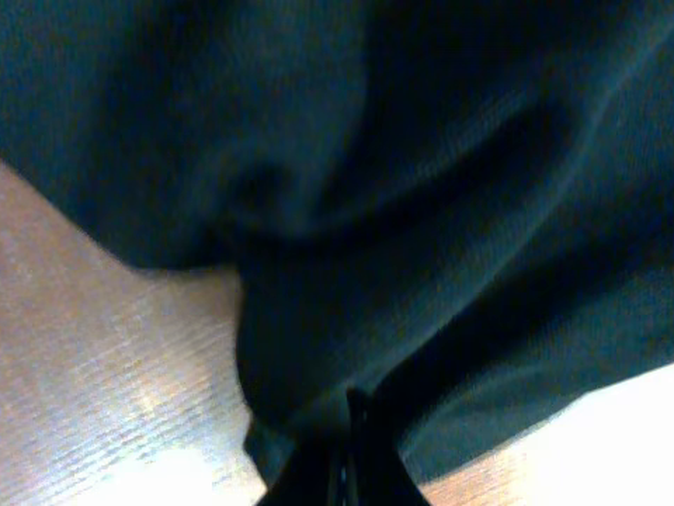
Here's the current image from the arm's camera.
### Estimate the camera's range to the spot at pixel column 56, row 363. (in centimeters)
It's about 9.9 centimeters away.

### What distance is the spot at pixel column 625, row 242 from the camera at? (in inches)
Roughly 4.0 inches from the viewpoint.

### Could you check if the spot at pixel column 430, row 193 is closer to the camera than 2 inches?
nope

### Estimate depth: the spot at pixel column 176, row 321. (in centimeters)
Its depth is about 9.9 centimeters.

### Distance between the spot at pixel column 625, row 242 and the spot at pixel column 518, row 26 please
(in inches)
I'd say 2.1 inches.

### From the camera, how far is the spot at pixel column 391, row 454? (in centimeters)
6.7 centimeters.

